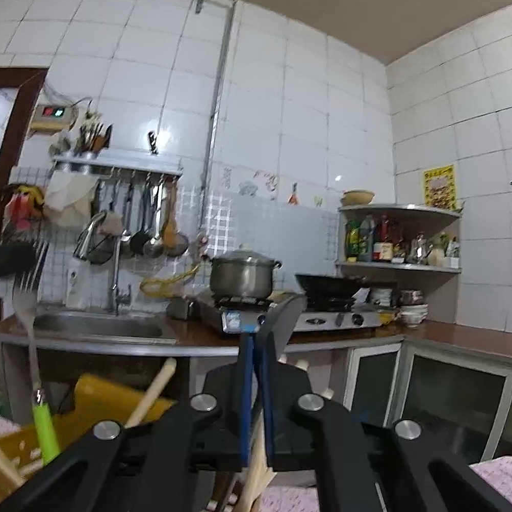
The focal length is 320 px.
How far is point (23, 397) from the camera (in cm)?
69.1
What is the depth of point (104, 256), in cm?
122.5
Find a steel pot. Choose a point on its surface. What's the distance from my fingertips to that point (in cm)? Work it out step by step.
Where the fingertips would meet: at (257, 346), depth ≈ 12.9 cm
Steel pot: at (240, 273), depth ≈ 112.3 cm
Forward = object depth − fingertip depth = 112.3 − 12.9 = 99.4 cm
Right of the fingertips ≈ -4.9 cm
Down from the fingertips ≈ 1.2 cm
Straight-line distance = √(forward² + right² + down²) = √(99.4² + (-4.9)² + 1.2²) = 99.5 cm
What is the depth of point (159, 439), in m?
0.063
